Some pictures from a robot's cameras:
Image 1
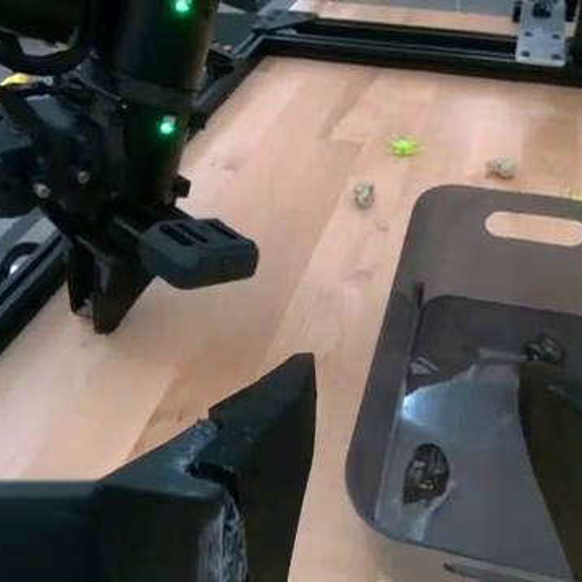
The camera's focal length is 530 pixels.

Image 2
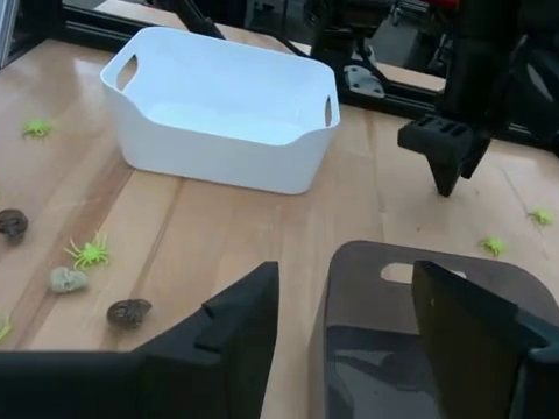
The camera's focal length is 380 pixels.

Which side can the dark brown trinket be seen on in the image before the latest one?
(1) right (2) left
(1)

